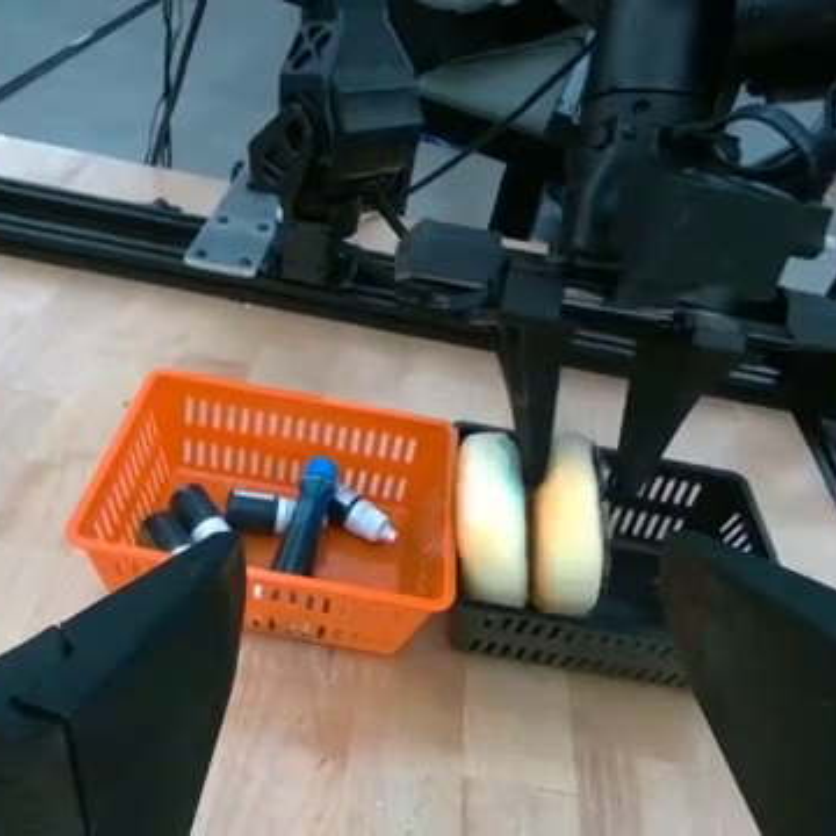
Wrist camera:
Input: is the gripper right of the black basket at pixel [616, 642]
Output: no
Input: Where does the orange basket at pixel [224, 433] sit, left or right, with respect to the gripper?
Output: left
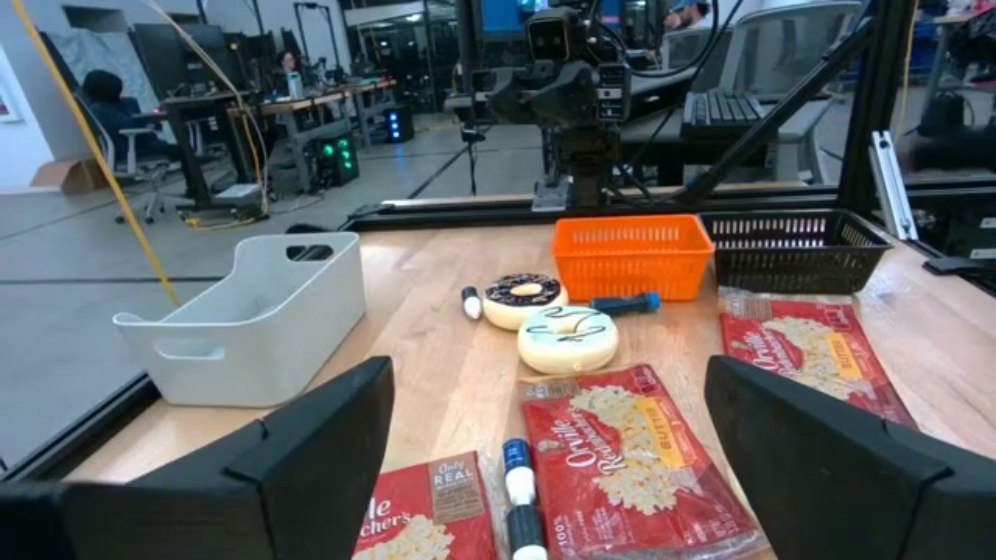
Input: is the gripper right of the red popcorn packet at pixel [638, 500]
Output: no
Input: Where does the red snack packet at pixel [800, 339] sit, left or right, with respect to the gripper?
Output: right
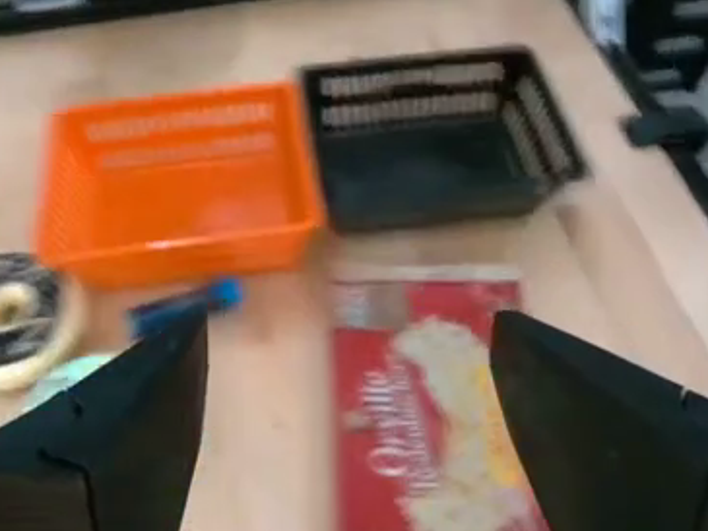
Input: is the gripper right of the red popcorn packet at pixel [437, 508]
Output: no
